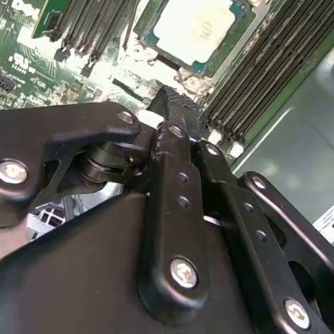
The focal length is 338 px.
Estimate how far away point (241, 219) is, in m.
0.087
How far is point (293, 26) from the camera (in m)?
0.224
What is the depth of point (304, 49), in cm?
23.0
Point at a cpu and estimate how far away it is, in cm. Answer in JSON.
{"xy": [198, 16], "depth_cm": 21.7}
